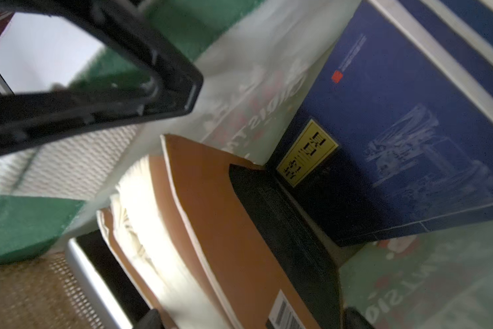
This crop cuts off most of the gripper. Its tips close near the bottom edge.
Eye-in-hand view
How far must you still advance to be level with the yellow label near (313,145)?
13.4 cm
Is the target, the yellow label near (313,145), left or right of where the fingers are?
right
How far should the fingers shift up or down, in the wrist frame, to be in line with the yellow label near (313,145)?
up by 3.3 cm
